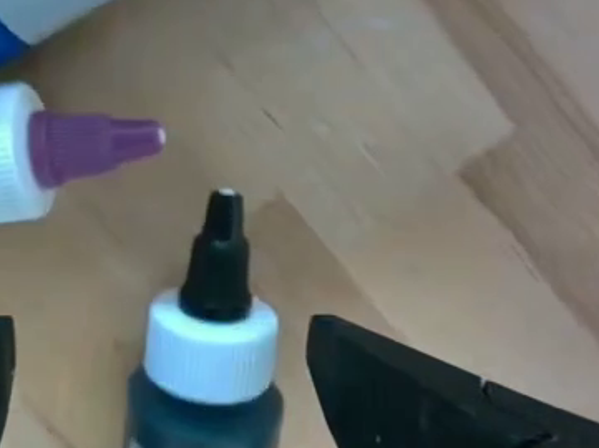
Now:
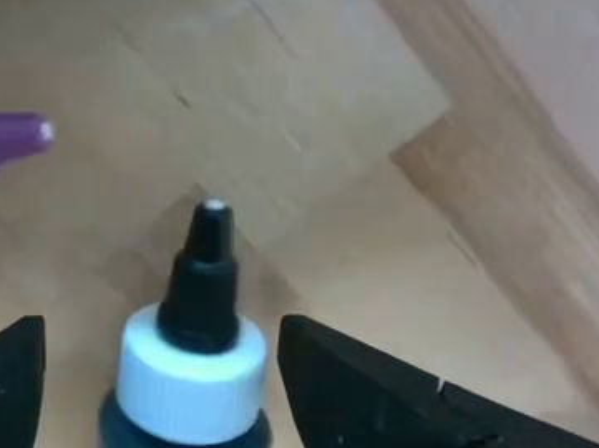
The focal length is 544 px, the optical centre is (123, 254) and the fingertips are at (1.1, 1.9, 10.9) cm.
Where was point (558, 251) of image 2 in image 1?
out of view
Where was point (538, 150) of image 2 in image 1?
[598, 173]
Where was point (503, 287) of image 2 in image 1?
[563, 301]
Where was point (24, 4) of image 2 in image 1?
[145, 31]
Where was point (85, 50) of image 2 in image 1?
[191, 71]
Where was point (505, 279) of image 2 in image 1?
[567, 293]
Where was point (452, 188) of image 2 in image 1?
[514, 204]
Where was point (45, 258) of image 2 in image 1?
[139, 254]
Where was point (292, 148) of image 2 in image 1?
[367, 161]
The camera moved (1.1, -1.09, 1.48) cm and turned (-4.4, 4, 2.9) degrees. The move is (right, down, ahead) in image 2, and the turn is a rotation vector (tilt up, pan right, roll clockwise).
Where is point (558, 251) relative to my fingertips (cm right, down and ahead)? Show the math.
Match in image 1: out of view, so can't triangulate
Depth ≈ 10.6 cm
Right of the camera = (x - centre x) · depth / focal length = (558 - 123) · 10.6 / 544 = 8.5 cm
Down from the camera = (y - centre y) · depth / focal length = (251 - 254) · 10.6 / 544 = -0.1 cm
From the fingertips = (right, down, depth) - fingertips = (8.5, -0.1, 10.6) - (1.1, 1.9, 10.9) = (7.4, -2.0, -0.3) cm
Between the fingers? no
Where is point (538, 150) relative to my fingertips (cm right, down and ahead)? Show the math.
Match in image 1: (598, 173)
Lens distortion: small
Without the rotation = (598, 173) rotated by (4.4, -4, -2.9) degrees = (536, 113)
Shift in y = 113 - 150 = -37 px
Pixels from centre = 113 - 254 = -141 px
Depth = (focal length · move down - pixels from centre · move ahead) / shift = (544 · (-1.09) - (-141) · 1.48) / (-37) = (-592.96 - (-208.68)) / (-37) = -384.28 / (-37) = 10.4 cm
Right of the camera ≈ 8.1 cm
Down from the camera ≈ -2.0 cm
From the fingertips = (right, down, depth) - fingertips = (8.1, -2.0, 10.4) - (1.1, 1.9, 10.9) = (7.0, -3.9, -0.5) cm
Between the fingers? no
